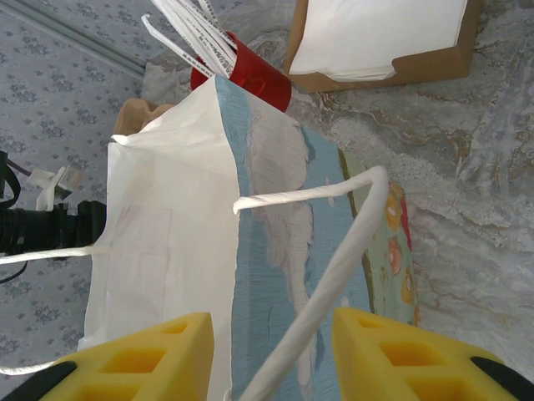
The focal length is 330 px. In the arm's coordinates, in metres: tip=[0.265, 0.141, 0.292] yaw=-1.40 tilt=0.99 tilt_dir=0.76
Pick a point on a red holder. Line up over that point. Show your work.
Red holder: pixel (253, 73)
Where the gripper would land: (468, 310)
Error right in the picture ≈ -0.175 m
Error up in the picture ≈ 0.298 m
Picture right, in the arm's axes = (cos(yaw), sin(yaw)) = (cos(-1.40), sin(-1.40)) = (0.170, -0.985)
Picture up, in the arm's axes = (-sin(yaw), cos(yaw)) = (0.985, 0.170)
Move = error right × picture right + error up × picture up = -0.175 × (0.170, -0.985) + 0.298 × (0.985, 0.170) = (0.264, 0.223) m
Goal = tip + move = (0.265, 0.141) + (0.264, 0.223) = (0.529, 0.364) m
Distance to move = √(0.264² + 0.223²) = 0.346 m
Lined up already (within 0.02 m)? 0.346 ≥ 0.02, so no
